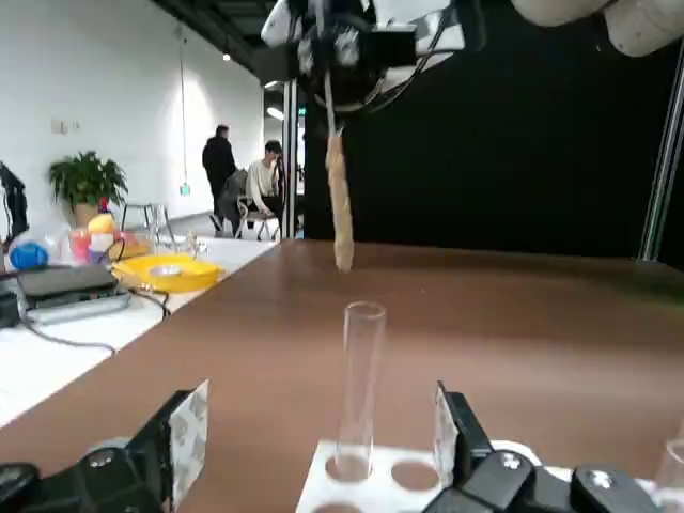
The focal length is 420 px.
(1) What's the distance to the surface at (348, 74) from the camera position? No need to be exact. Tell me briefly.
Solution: Close to 410 millimeters.
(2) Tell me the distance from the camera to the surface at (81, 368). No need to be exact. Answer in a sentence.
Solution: That's 487 millimeters.
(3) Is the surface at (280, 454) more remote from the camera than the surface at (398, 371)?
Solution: No.
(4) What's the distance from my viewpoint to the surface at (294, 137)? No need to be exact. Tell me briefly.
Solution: Roughly 1326 millimeters.
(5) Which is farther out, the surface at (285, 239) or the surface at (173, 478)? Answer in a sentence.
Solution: That's the surface at (285, 239).
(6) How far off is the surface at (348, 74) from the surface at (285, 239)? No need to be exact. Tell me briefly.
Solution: About 1016 millimeters apart.
